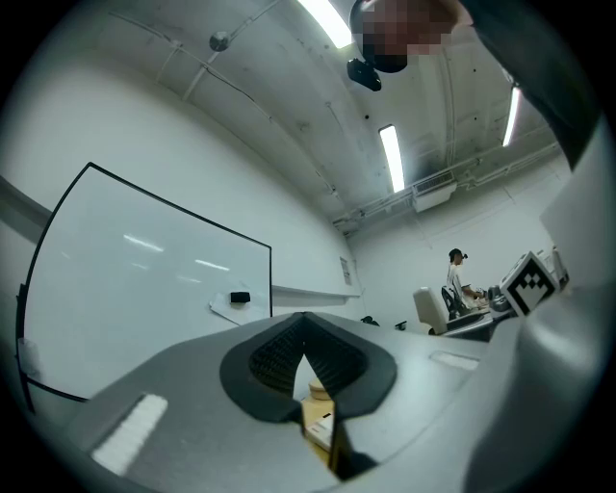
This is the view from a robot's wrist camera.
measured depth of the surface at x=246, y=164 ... 155 cm
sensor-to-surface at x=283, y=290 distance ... 142 cm
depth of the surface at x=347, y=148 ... 204 cm
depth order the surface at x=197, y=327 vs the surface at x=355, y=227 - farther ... the surface at x=355, y=227
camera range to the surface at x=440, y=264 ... 243 cm
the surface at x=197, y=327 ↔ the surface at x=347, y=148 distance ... 271 cm
